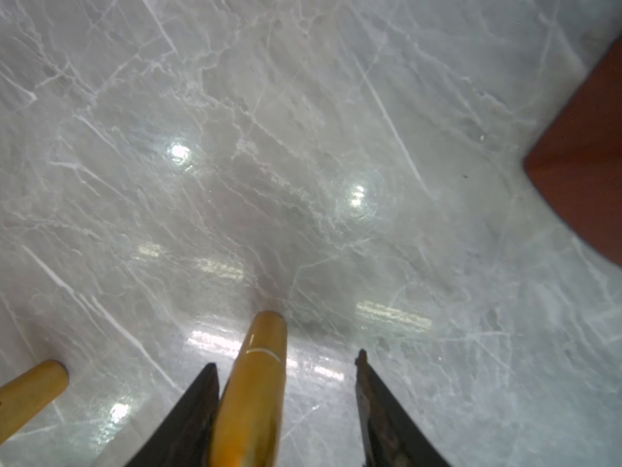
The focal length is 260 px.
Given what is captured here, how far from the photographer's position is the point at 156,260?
119mm

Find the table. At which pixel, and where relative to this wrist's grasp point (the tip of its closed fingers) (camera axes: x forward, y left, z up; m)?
(286, 162), offset (0.021, 0.003, 0.079)

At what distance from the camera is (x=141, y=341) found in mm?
123

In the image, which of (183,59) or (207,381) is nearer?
(207,381)

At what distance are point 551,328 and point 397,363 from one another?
2.77 inches

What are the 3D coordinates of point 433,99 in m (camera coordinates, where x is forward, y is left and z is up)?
(0.117, -0.052, 0.054)

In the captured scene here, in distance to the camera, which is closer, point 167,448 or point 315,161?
point 167,448

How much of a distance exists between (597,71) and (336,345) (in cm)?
15.1

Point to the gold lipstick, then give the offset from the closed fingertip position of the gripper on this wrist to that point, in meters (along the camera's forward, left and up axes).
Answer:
(253,384), offset (-0.020, 0.009, 0.008)

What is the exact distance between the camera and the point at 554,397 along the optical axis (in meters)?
0.135

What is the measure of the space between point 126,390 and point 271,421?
10.4 centimetres

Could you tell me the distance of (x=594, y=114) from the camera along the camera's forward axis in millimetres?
104

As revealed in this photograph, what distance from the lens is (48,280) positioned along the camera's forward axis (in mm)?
118

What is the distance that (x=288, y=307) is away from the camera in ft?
0.408

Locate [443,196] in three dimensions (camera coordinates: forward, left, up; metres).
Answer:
(0.122, -0.058, 0.016)

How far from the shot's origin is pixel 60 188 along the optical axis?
0.371 ft

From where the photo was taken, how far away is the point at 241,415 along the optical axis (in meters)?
0.066

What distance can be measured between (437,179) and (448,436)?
115 millimetres
